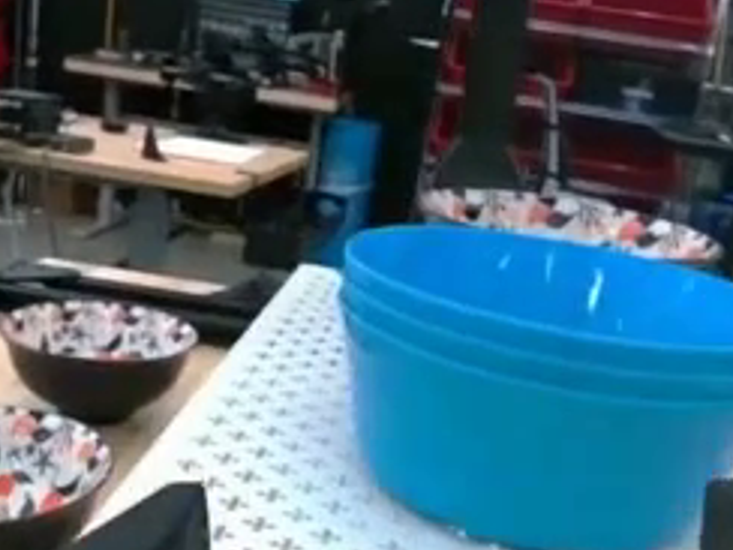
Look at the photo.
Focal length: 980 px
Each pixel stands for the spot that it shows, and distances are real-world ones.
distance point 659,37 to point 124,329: 4194 millimetres
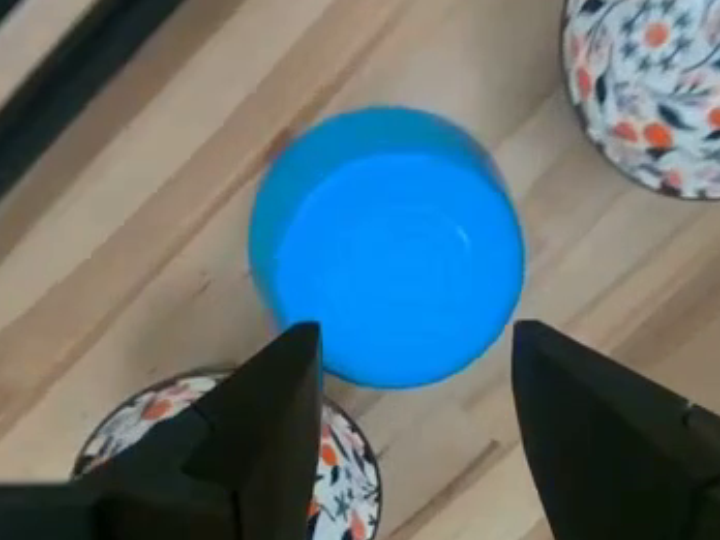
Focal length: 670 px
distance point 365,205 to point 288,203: 29 millimetres
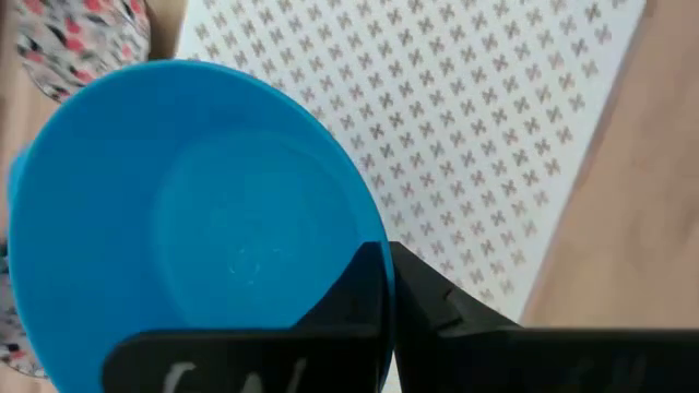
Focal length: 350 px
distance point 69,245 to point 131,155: 36 millimetres
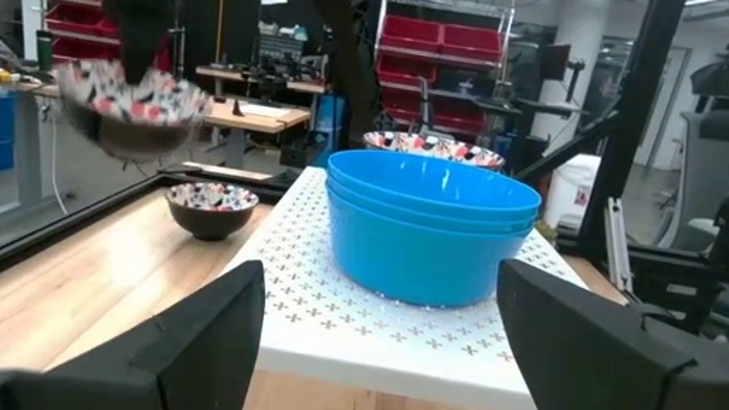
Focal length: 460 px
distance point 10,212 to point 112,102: 2895 millimetres
